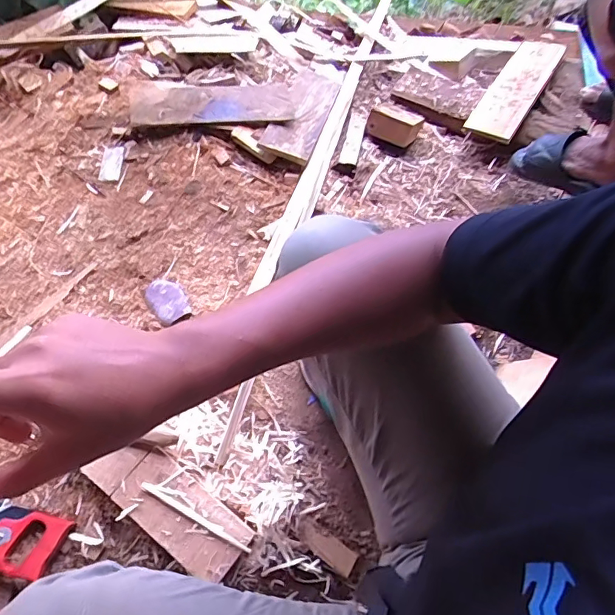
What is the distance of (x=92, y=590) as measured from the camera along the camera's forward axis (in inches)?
14.15

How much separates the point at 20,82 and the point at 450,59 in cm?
110.0

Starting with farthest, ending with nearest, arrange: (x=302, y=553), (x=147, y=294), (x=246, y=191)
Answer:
1. (x=246, y=191)
2. (x=147, y=294)
3. (x=302, y=553)

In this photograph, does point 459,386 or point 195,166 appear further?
point 195,166

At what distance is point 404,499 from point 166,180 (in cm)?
83.0

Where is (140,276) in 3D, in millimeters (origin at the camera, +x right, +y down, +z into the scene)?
(-329, -60, 928)

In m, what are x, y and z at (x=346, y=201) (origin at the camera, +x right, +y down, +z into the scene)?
(0.087, -0.234, 1.044)

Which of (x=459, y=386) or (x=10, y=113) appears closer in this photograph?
(x=459, y=386)

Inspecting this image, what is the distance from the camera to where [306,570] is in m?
0.71

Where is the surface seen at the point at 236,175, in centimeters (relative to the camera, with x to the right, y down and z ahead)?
(-15.4, -28.5, 102.4)

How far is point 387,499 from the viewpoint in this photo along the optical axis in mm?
516

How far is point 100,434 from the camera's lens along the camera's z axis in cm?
27.3

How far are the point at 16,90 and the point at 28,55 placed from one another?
0.336 ft

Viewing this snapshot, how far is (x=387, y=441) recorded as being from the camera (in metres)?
0.49

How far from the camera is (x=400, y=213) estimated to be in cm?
104.4

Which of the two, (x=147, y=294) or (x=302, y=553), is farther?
(x=147, y=294)

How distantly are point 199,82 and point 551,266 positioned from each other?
108.4 centimetres

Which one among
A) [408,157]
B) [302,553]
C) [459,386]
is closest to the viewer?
[459,386]

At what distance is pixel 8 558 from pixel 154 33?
4.085 ft

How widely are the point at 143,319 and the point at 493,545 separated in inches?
29.10

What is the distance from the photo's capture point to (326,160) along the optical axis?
108.4 centimetres

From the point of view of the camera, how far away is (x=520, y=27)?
4.471ft

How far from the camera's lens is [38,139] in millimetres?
1064
